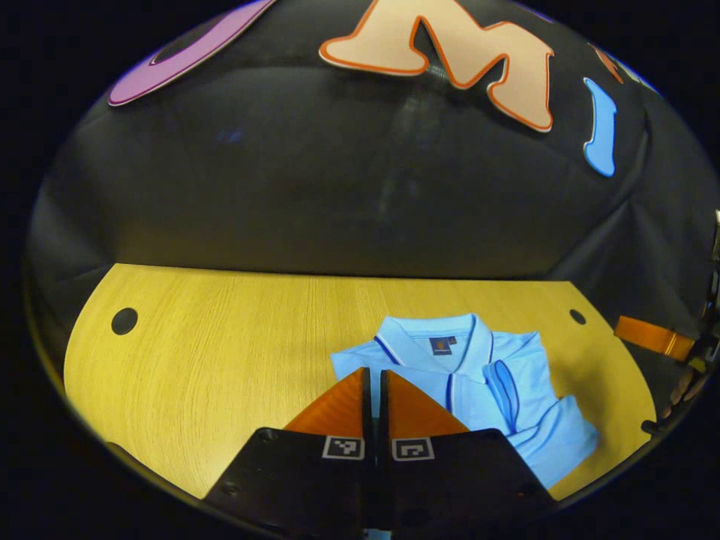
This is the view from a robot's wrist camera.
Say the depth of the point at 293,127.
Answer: 20.2cm
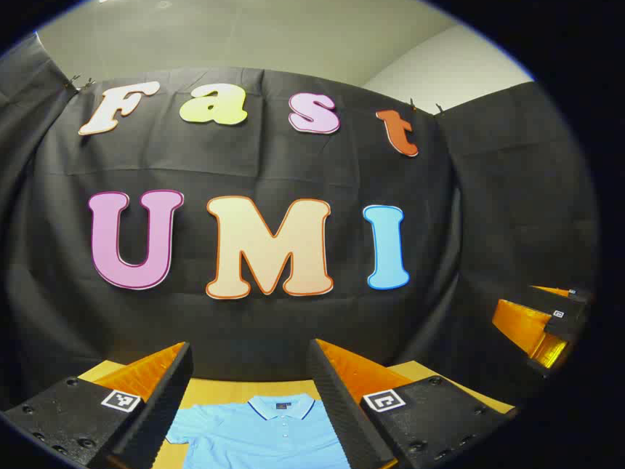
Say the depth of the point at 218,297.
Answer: 53.4cm
